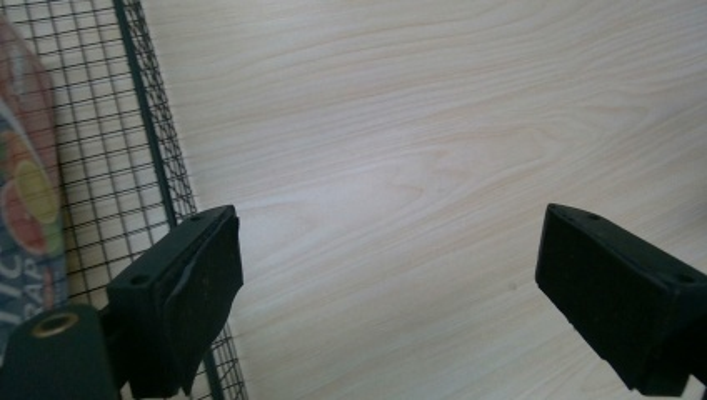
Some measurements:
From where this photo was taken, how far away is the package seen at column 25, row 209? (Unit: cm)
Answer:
16.0
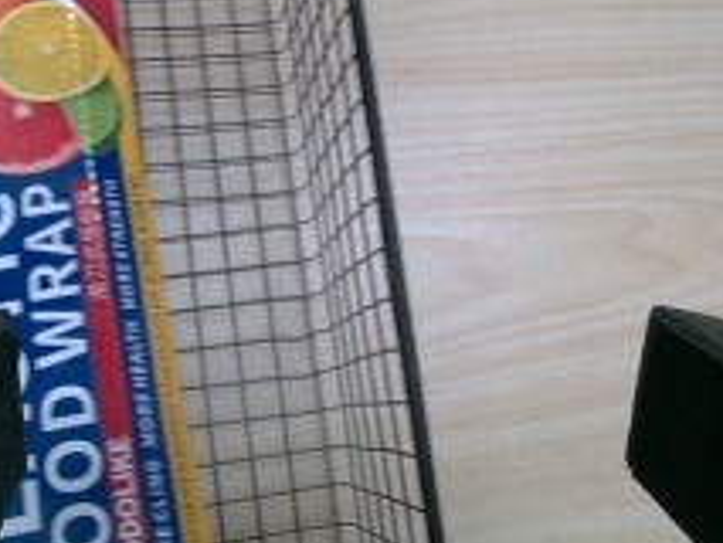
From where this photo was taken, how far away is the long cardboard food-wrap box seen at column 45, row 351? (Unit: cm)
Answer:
13.0
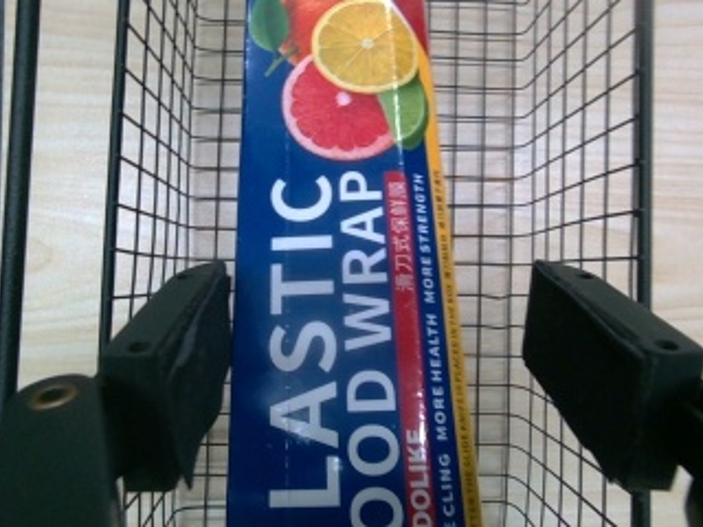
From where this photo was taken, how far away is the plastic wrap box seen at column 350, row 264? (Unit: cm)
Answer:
10.3
